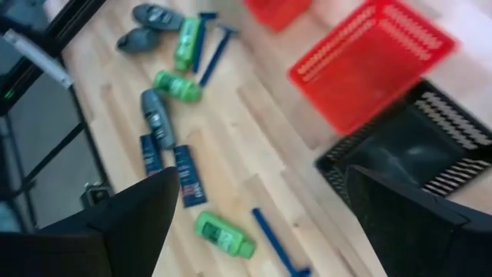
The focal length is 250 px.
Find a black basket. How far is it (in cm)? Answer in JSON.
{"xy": [424, 145], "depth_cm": 30.3}
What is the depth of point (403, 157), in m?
0.310
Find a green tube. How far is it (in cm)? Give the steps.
Location: (214, 229)
Edge pixels: (197, 219), (252, 253)
Apparent size = √((252 − 197)² + (253 − 219)²) = 65 px
True size ≈ 9.8 cm
Depth = focal length × true size / apparent size = 250 × 9.8 / 65 = 37.7 cm
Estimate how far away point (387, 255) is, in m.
0.082
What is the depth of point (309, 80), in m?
0.364
